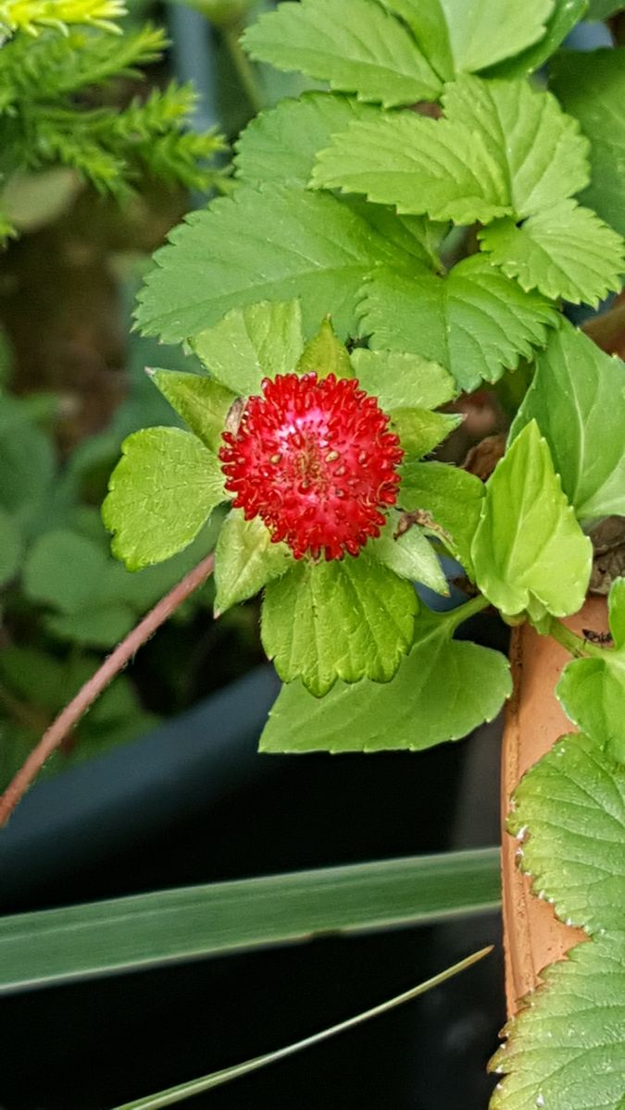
How far is the serrated green leaf at pixel x=261, y=262 from where the picture was taken in inches? Reply in plain English.
Depth: 5.7 inches.

How far is the point at x=384, y=168 from where the picture was taken in inches? Reply in plain English.
Depth: 5.7 inches.

How far is the point at x=288, y=515 from where the picture was taken in inches? Reply in plain English.
Depth: 5.1 inches.

How far is the point at x=492, y=187 from where the picture was taken in inches? Reply in plain English.
Depth: 5.9 inches.

